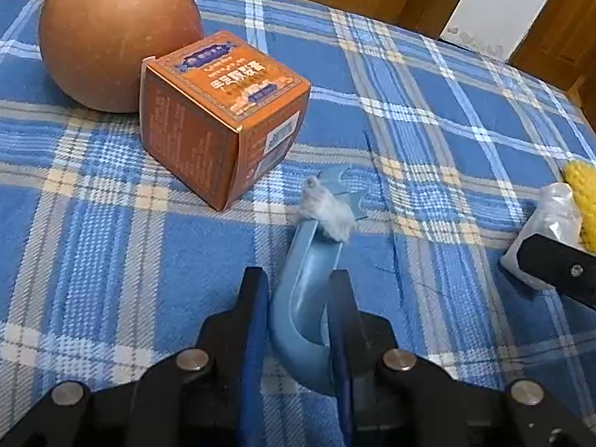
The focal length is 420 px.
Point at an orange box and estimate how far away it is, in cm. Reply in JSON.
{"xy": [225, 115], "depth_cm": 13.2}
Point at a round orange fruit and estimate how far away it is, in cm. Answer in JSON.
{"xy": [117, 40], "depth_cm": 14.0}
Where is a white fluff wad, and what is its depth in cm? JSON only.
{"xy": [327, 210], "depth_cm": 12.7}
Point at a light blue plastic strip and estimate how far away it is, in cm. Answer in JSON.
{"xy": [299, 301], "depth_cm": 11.8}
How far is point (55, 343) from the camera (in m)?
0.107
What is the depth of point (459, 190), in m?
0.215
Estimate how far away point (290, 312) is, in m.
0.112
